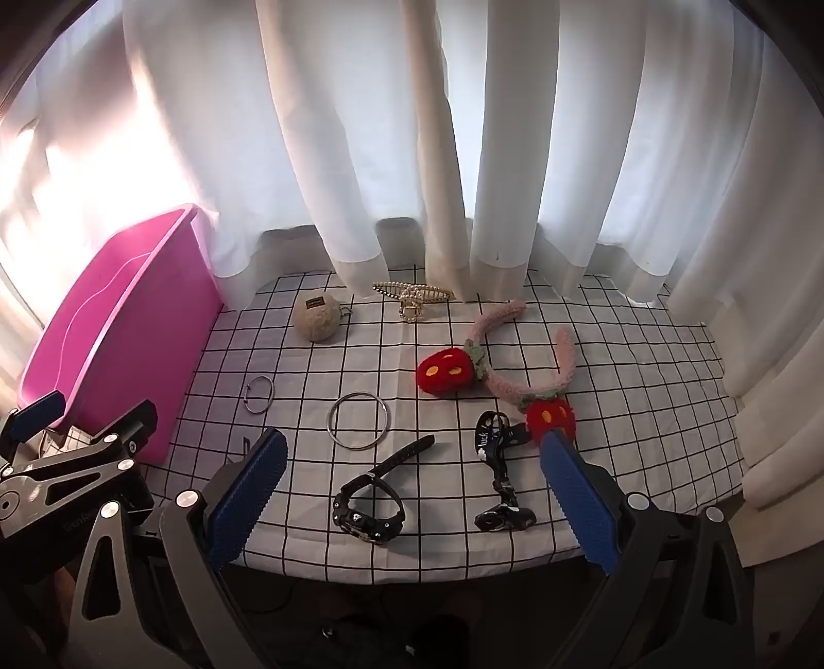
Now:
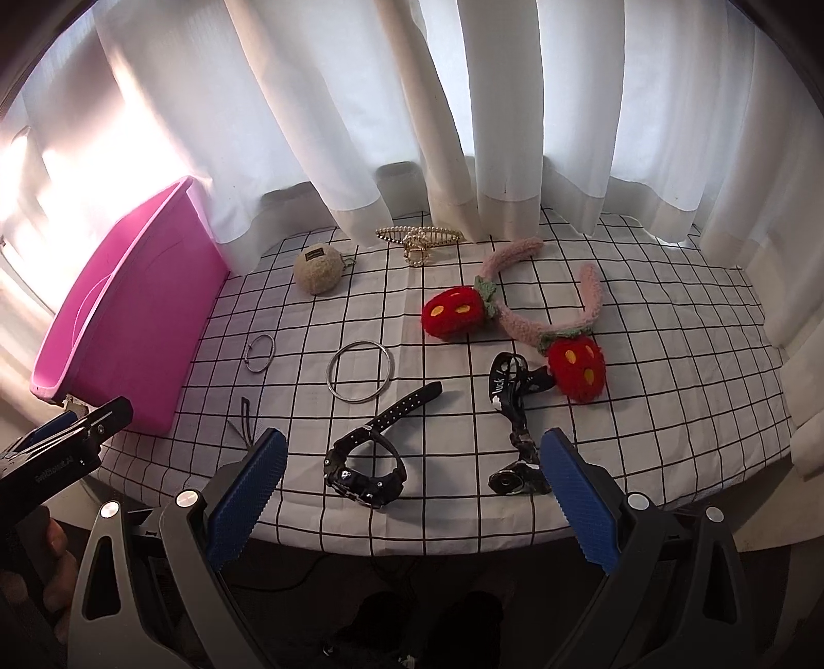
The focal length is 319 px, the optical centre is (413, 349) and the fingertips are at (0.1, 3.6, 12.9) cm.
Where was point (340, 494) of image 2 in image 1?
[344, 531]
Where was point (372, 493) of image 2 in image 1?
[380, 533]
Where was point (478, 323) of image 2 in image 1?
[467, 384]
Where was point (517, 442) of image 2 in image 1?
[499, 488]
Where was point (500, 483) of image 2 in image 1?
[485, 522]
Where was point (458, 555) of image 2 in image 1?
[446, 582]
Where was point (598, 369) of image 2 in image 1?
[569, 427]
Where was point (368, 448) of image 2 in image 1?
[369, 491]
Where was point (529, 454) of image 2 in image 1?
[509, 497]
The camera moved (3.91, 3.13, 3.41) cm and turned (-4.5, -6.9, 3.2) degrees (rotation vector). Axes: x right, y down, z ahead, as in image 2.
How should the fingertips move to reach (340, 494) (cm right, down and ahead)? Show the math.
Match in image 1: (344, 531)
Lens distortion: large, but it mostly cancels out here
With the camera's turn undone = (344, 531) rotated by (4.5, 6.9, -3.2) degrees = (394, 499)
Shift in x = 394 - 340 = 54 px
Pixels from centre = 394 - 413 = -19 px
Depth = (focal length * move right - pixels from centre * move ahead) / shift = (319 * 3.91 - (-19) * 3.41) / 54 = (1247.29 - (-64.79)) / 54 = 1312.08 / 54 = 24.3 cm
Right of the camera: about -6.2 cm
Down from the camera: about 12.2 cm
From the fingertips = (right, down, depth) - fingertips = (-6.2, 12.2, 24.3) - (0.1, 3.6, 12.9) = (-6.3, 8.6, 11.4) cm
Between the fingers? no
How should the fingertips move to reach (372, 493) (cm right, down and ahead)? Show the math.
Match in image 1: (380, 533)
Lens distortion: large, but it mostly cancels out here
With the camera's turn undone = (380, 533) rotated by (4.5, 6.9, -3.2) degrees = (428, 501)
Shift in x = 428 - 372 = 56 px
Pixels from centre = 428 - 413 = 15 px
Depth = (focal length * move right - pixels from centre * move ahead) / shift = (319 * 3.91 - 15 * 3.41) / 56 = (1247.29 - 51.15) / 56 = 1196.14 / 56 = 21.4 cm
Right of the camera: about -3.0 cm
Down from the camera: about 10.5 cm
From the fingertips = (right, down, depth) - fingertips = (-3.0, 10.5, 21.4) - (0.1, 3.6, 12.9) = (-3.1, 6.9, 8.5) cm
Between the fingers? no
